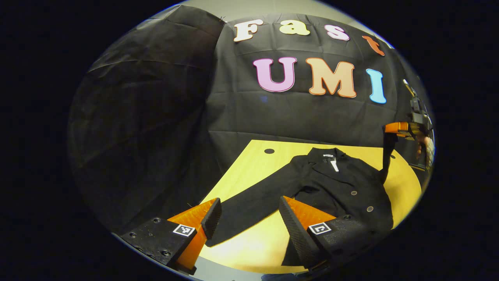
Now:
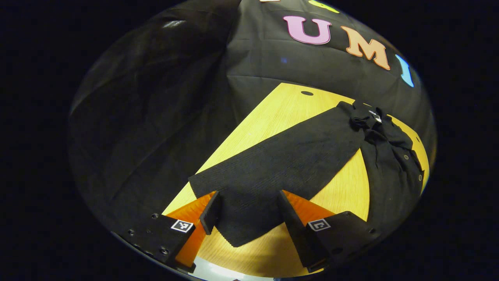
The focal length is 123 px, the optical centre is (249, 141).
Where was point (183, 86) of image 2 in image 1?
[172, 147]
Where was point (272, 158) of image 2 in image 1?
[226, 213]
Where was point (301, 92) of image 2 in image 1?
[265, 150]
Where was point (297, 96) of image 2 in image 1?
[258, 158]
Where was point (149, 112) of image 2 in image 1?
[149, 170]
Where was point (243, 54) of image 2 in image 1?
[220, 109]
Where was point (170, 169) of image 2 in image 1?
[169, 211]
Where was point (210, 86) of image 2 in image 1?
[194, 144]
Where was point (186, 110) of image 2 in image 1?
[177, 166]
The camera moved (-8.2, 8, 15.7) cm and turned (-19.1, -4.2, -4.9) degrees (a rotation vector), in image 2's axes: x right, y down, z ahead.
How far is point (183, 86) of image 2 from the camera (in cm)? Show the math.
Match in image 1: (172, 147)
Lens distortion: too large to triangulate
Depth ≈ 43.2 cm
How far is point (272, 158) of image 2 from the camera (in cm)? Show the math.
Match in image 1: (226, 213)
Lens distortion: too large to triangulate
Depth ≈ 16.7 cm
